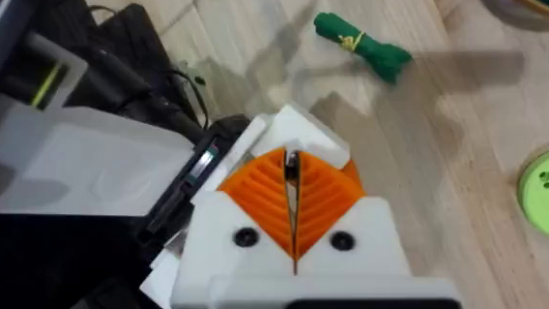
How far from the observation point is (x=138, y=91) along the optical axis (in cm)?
25.4

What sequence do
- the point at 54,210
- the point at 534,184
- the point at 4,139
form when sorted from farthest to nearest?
the point at 534,184, the point at 54,210, the point at 4,139

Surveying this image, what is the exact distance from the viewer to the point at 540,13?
23.9cm

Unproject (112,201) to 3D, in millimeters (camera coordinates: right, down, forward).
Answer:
(-95, 28, 213)

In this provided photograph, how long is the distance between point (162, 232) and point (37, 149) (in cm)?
10.5

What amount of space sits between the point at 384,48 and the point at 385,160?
11.8 cm

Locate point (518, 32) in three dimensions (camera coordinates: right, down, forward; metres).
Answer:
(0.226, -0.113, 0.316)

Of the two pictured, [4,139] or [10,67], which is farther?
[4,139]

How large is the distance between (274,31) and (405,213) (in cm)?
24.6

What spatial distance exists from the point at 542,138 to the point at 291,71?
258mm

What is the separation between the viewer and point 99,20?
0.436 meters

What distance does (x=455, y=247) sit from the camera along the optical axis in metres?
0.381

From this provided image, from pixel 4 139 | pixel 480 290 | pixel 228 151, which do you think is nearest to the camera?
pixel 4 139

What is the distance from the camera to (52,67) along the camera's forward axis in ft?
0.463

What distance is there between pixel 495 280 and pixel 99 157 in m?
0.402

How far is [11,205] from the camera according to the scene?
0.172m

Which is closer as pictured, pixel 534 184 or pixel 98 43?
pixel 534 184

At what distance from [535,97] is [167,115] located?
333 millimetres

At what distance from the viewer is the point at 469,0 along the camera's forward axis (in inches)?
12.66

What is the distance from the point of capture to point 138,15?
0.414m

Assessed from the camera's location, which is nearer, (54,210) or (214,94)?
(54,210)

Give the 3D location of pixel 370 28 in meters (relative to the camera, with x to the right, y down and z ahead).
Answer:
(0.098, -0.128, 0.353)

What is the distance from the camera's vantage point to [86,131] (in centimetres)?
17.6
